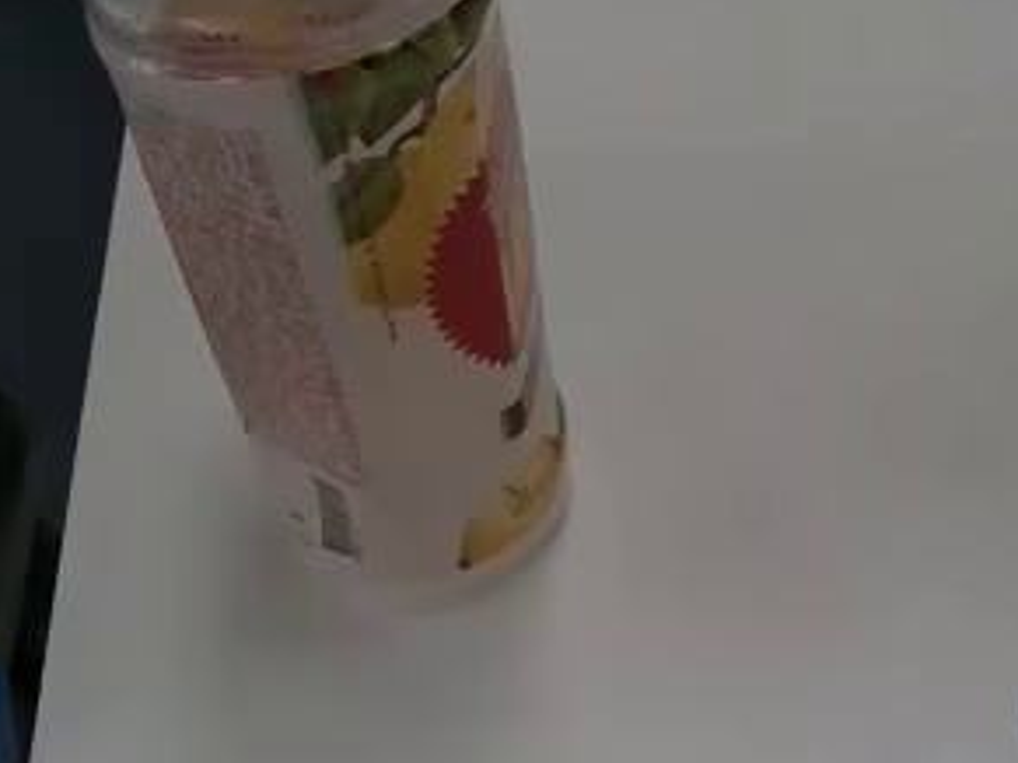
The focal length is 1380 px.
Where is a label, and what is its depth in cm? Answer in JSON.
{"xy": [372, 281], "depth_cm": 23.0}
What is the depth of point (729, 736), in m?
0.266
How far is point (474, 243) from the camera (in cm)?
23.6
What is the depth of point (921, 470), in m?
0.307
